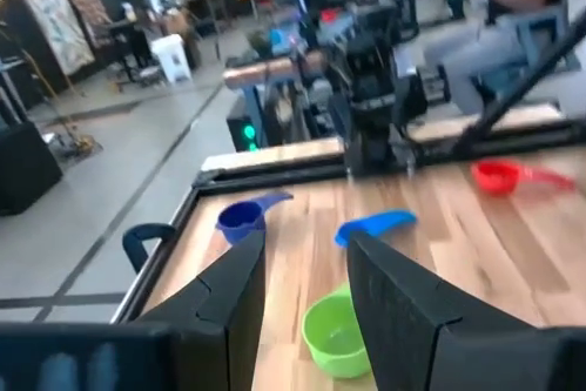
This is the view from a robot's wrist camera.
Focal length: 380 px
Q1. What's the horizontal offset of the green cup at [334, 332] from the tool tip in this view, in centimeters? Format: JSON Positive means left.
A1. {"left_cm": -5.4}

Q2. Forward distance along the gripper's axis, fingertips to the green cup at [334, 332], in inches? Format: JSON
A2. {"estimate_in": 9.9}

